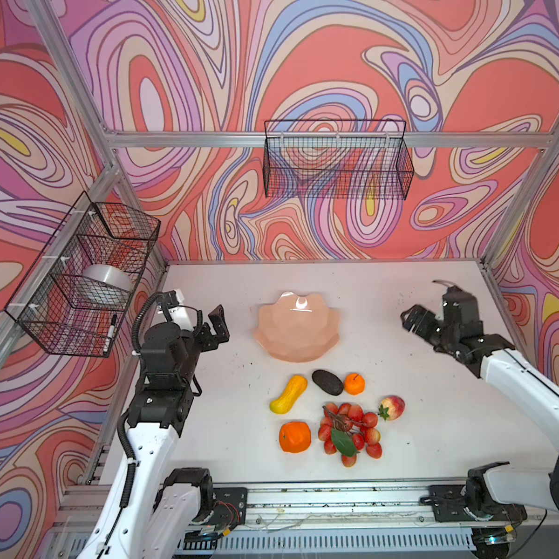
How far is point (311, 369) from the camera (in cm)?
94.8
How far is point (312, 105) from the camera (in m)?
0.890
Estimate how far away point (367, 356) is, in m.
0.998
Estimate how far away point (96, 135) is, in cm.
88.8
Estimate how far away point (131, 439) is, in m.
0.488
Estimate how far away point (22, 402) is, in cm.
66.4
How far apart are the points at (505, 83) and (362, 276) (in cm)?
67.6
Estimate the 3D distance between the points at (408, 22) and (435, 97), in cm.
18.4
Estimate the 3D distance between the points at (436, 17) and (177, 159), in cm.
73.7
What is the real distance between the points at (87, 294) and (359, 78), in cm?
80.9
